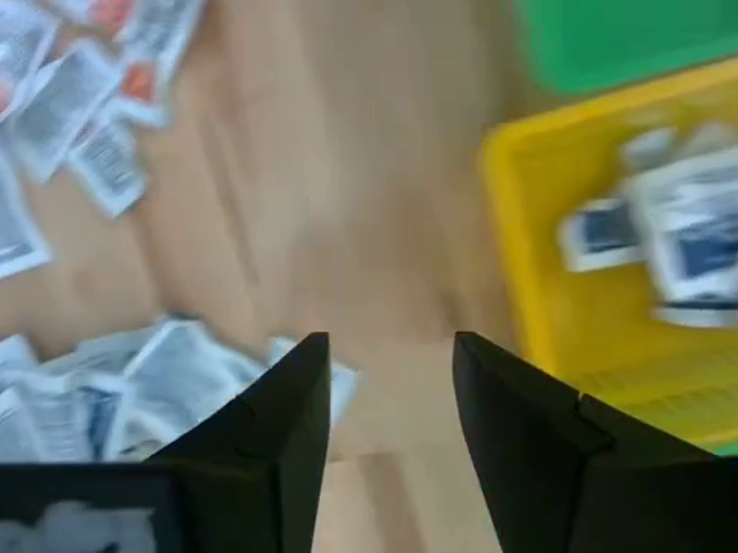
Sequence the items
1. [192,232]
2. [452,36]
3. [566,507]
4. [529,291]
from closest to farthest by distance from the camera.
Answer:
[566,507] < [529,291] < [452,36] < [192,232]

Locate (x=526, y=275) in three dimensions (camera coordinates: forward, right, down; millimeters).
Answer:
(172, 53, 0)

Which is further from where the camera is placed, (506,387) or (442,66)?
(442,66)

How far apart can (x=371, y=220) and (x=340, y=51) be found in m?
0.072

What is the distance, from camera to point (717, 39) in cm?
19.5

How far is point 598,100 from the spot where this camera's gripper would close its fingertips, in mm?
100

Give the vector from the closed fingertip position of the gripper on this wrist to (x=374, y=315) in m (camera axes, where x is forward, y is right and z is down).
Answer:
(0.121, -0.005, -0.001)

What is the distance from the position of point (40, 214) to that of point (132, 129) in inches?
2.31

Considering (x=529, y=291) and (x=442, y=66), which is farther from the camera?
(x=442, y=66)

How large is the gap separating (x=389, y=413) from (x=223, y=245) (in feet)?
0.364

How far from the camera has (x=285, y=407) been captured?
0.071 meters

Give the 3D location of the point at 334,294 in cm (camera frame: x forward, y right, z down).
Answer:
(23.0, -1.6, 0.8)

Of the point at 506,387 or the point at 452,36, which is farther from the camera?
the point at 452,36

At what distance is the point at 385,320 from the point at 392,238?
3.8 cm

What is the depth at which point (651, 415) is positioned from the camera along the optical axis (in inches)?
7.41

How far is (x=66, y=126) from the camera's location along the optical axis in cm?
21.8

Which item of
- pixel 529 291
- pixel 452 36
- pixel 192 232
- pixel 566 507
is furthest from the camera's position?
pixel 192 232

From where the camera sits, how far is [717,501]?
0.134 ft

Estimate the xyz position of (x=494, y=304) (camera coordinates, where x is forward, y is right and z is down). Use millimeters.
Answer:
(225, 56, 13)

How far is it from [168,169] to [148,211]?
0.021 meters

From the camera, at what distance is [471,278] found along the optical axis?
0.224 meters

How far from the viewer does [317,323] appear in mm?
233

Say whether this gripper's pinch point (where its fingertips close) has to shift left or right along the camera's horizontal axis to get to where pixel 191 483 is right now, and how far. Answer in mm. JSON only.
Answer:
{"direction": "left", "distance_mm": 20}

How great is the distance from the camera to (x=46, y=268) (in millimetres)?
228

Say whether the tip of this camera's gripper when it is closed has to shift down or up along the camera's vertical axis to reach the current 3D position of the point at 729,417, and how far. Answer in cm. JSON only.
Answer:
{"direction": "down", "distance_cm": 3.1}

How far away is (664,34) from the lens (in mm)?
197

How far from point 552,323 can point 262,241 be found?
0.430ft
